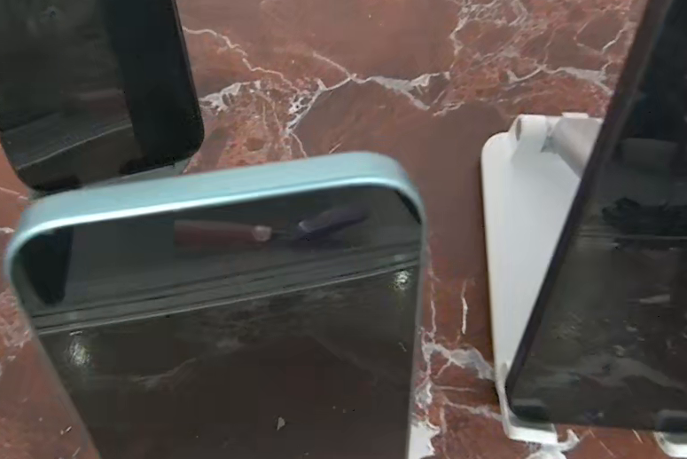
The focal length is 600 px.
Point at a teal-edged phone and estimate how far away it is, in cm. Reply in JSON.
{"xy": [218, 296], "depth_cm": 10.5}
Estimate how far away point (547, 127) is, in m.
0.239
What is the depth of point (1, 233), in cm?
26.1
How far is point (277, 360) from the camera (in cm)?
11.7
